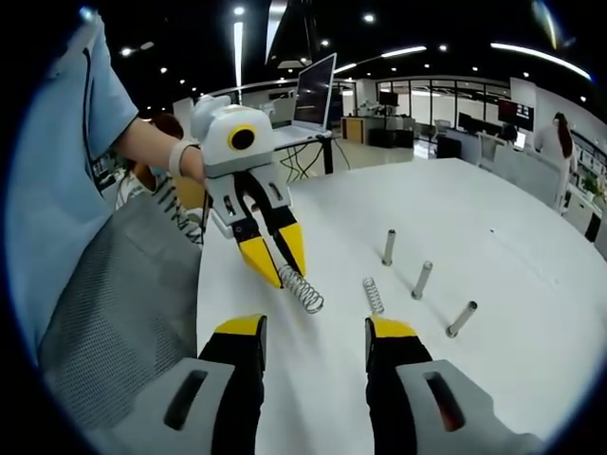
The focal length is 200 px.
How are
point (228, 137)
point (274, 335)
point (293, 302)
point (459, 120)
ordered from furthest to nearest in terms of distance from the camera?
1. point (459, 120)
2. point (293, 302)
3. point (274, 335)
4. point (228, 137)

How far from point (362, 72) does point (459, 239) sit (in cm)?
693.3

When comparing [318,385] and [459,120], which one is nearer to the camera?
[318,385]

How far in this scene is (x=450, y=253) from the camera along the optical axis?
0.288m

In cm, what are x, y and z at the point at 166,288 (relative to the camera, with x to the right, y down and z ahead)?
(-22.0, 8.6, 23.8)

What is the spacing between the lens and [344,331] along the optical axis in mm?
208

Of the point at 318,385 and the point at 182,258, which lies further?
the point at 182,258

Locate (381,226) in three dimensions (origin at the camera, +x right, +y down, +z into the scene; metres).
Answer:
(0.137, -0.011, 0.377)

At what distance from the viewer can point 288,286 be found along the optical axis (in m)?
0.159

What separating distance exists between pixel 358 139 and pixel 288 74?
10.479ft

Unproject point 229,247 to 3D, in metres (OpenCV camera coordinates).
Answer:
(-0.158, 0.031, 0.363)

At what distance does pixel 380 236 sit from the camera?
0.349m

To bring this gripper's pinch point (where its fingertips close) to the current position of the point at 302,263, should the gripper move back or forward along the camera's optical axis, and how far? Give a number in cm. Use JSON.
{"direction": "forward", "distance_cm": 4.3}

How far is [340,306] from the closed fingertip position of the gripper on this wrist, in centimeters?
12.1

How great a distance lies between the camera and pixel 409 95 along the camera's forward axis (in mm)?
4494

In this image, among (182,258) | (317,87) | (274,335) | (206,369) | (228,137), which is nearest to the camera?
(206,369)

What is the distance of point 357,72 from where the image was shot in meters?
4.829

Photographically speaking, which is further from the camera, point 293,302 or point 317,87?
point 317,87

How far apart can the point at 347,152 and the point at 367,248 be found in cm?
417.9

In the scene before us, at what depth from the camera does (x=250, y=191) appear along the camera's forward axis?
20.7 centimetres

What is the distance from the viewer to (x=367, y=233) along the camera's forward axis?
0.359 m

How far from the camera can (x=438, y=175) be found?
1.981ft

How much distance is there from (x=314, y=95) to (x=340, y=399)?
0.703m

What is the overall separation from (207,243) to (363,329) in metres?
0.341

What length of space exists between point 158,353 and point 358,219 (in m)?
0.411

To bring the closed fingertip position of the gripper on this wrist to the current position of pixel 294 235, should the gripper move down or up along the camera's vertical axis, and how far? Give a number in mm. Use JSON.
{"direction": "up", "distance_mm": 58}

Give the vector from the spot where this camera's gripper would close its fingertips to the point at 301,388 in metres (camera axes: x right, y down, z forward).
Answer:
(-0.014, 0.094, 0.030)
